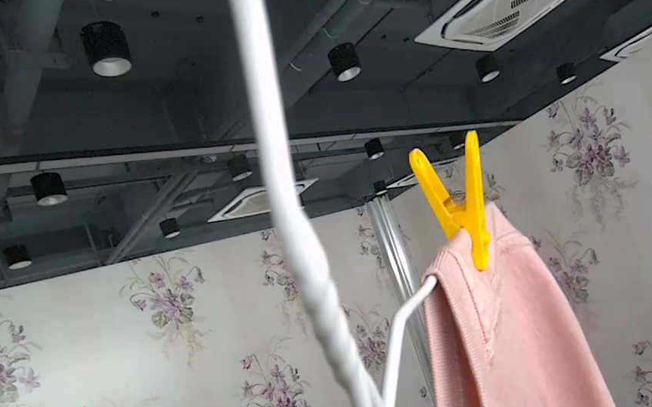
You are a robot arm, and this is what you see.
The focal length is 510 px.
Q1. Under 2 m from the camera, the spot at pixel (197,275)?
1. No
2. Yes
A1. 2. Yes

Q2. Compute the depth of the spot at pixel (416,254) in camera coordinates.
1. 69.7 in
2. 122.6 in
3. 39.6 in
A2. 3. 39.6 in

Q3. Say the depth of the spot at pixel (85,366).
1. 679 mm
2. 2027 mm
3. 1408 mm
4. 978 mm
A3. 1. 679 mm

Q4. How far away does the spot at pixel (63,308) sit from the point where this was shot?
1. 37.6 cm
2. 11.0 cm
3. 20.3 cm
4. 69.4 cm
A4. 4. 69.4 cm

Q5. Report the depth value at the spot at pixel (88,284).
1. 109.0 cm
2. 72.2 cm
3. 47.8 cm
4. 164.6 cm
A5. 2. 72.2 cm

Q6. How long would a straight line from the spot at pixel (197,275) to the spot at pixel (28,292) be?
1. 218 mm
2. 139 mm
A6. 1. 218 mm

